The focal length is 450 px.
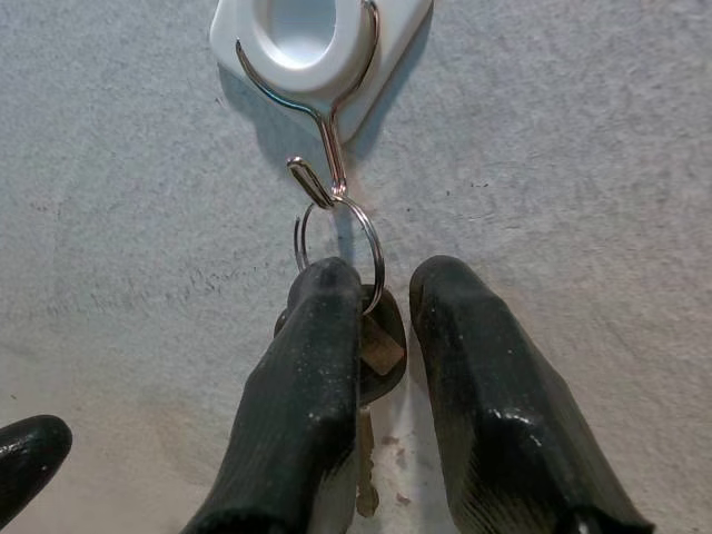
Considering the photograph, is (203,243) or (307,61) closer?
(307,61)

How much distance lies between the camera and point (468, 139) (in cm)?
9.4

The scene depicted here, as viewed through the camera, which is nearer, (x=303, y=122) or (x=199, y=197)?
(x=303, y=122)

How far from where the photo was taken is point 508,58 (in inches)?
3.35

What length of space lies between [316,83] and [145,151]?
6.6 centimetres

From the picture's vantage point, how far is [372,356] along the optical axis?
0.12 meters

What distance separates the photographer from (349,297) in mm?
95

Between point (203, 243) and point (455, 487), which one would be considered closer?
point (455, 487)

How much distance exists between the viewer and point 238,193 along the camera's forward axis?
124 mm

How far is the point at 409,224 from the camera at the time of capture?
10.5 cm

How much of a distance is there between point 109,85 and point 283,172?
60 millimetres

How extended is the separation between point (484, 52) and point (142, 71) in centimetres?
9.1

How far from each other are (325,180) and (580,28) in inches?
2.31

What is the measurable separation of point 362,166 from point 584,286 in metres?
0.06

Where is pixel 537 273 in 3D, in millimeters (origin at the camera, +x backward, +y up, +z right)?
(-96, -2, 39)

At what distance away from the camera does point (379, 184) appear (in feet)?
0.34

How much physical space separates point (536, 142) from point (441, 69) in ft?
0.08

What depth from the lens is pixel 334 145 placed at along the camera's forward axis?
0.10 meters

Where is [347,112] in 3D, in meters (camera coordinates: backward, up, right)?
(-0.099, 0.034, -0.002)

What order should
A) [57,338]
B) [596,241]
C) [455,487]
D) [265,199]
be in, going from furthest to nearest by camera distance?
[57,338] → [265,199] → [596,241] → [455,487]

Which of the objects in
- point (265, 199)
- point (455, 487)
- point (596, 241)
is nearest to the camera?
point (455, 487)

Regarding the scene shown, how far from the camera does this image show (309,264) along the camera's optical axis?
0.392ft

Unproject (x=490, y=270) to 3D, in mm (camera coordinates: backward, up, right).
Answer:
(-100, -1, 30)
